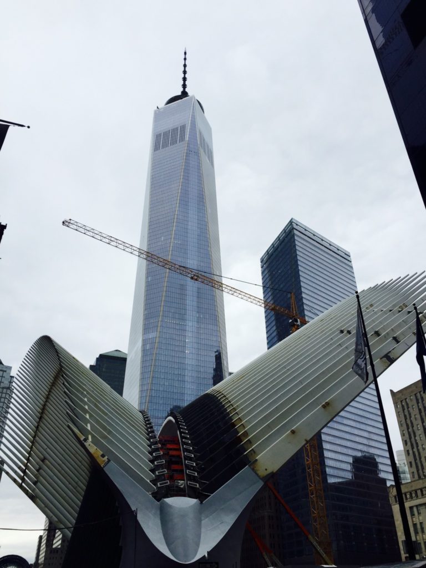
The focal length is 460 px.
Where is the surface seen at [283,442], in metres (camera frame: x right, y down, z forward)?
(3.99, 9.00, 26.08)

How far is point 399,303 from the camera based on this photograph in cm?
3891

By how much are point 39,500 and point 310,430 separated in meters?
21.3

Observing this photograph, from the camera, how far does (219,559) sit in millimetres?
23125

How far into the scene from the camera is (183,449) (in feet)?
99.5

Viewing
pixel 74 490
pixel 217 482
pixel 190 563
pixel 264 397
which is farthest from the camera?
pixel 74 490

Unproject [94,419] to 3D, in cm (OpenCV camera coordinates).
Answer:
(-761, 872, 2950)

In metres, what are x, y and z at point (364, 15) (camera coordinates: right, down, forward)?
(11.81, -20.99, 35.84)

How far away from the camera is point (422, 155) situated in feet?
94.3

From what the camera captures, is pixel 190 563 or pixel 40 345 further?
pixel 40 345

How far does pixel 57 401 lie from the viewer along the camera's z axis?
38.4 metres

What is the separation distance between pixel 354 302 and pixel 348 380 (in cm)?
1905

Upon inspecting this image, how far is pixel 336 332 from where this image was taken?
1502 inches

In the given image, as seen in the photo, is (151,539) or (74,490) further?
(74,490)

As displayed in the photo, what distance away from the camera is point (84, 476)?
3869 cm

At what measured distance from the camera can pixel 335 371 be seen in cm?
3073

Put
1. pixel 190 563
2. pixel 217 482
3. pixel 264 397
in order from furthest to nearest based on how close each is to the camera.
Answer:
pixel 264 397 > pixel 217 482 > pixel 190 563

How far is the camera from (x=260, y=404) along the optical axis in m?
31.2

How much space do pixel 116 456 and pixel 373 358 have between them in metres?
17.2

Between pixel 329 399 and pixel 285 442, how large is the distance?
13.2ft

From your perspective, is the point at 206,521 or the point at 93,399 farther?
the point at 93,399

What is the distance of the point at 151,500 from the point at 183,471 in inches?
211

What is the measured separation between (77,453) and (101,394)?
551 centimetres
